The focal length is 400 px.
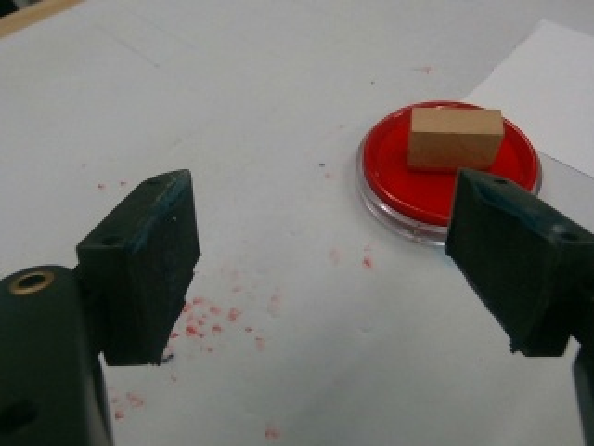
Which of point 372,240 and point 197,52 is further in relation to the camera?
point 197,52

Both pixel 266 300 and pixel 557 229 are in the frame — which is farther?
pixel 266 300

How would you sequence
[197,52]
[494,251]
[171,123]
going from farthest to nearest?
[197,52] → [171,123] → [494,251]

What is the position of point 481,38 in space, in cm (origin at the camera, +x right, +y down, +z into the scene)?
(12.0, -12.0, 25.8)

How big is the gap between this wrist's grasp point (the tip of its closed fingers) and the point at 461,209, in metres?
0.037

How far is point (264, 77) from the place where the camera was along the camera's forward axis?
0.259 m

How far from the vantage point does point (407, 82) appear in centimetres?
23.9

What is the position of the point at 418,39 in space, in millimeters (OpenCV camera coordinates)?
(81, -121, 265)

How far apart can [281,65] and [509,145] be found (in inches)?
5.96

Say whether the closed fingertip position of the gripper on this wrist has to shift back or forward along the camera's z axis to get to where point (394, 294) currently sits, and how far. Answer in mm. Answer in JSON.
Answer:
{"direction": "forward", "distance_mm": 52}

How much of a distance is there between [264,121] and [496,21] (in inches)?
6.88

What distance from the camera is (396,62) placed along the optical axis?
9.95 inches

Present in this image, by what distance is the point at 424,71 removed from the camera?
0.799 feet

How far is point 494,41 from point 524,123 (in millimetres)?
78

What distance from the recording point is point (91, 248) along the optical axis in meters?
0.074

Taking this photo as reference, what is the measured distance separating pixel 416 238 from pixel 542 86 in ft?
0.432

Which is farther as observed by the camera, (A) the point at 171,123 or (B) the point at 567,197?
(A) the point at 171,123

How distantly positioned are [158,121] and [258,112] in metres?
0.062

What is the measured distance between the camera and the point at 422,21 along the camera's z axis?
10.91 inches

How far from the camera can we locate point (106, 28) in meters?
0.324

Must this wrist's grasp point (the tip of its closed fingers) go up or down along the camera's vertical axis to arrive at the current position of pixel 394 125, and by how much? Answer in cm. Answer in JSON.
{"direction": "up", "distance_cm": 4.3}

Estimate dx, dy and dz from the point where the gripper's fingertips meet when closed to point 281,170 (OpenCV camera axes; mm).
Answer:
(-14, -23, 101)

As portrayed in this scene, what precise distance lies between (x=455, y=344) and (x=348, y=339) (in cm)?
3.9

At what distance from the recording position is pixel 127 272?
0.074 metres

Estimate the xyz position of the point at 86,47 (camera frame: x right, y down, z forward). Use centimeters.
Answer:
(-16.2, -13.5, 31.0)

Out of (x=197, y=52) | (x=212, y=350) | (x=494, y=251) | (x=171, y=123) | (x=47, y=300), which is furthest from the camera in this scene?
(x=197, y=52)

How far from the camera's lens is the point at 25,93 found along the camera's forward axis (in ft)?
0.921
